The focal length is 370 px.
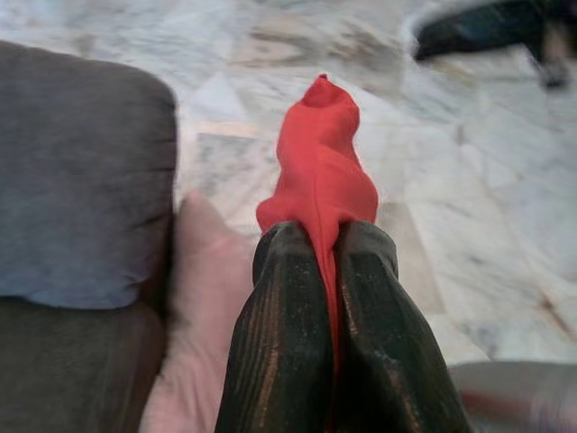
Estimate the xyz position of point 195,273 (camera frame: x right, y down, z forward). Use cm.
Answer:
(-15.1, 8.9, 58.0)

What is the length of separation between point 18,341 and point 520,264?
115.5 centimetres

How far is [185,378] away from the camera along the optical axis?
488 mm

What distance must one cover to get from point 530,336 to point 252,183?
82.6 cm

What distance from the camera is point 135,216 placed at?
0.356 m

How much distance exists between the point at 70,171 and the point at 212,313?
1.007 feet

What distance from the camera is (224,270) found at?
0.603 m

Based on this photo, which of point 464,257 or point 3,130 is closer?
point 3,130

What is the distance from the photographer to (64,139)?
0.337m

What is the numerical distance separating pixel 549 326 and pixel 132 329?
1028 millimetres

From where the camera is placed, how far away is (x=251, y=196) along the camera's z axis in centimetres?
98.0

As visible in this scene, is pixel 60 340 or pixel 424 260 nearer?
pixel 60 340

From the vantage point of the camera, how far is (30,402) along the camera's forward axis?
0.331m

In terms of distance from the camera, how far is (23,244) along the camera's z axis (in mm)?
328

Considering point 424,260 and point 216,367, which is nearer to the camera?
point 216,367

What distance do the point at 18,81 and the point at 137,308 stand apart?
26.8 cm

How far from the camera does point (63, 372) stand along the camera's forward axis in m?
0.353

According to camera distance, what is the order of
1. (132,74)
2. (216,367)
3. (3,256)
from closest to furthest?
(3,256) → (132,74) → (216,367)

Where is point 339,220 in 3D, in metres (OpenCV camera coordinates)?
(0.011, 0.001, 0.079)

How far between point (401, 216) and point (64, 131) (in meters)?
0.888

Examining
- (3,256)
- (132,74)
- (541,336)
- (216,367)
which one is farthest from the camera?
(541,336)

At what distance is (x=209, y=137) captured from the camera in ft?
3.465

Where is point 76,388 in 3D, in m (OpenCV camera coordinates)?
(-0.209, 0.167, 0.355)
